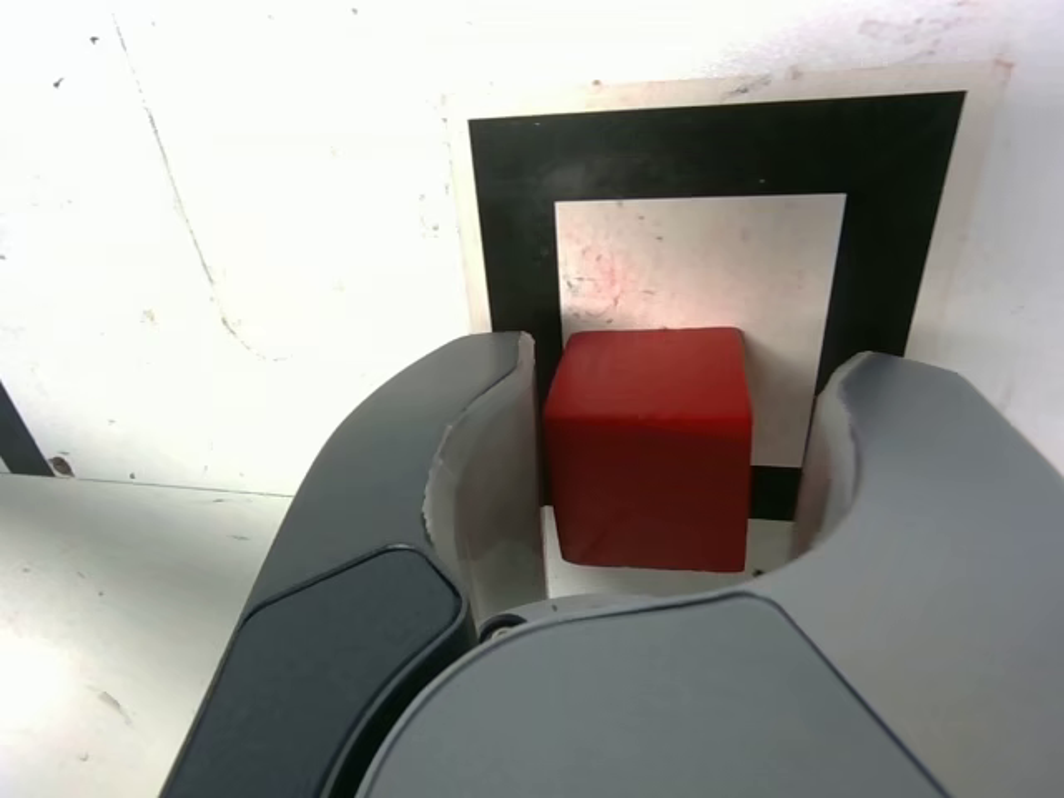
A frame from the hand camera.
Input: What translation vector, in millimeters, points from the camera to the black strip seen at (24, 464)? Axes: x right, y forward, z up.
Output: -181, 231, -23
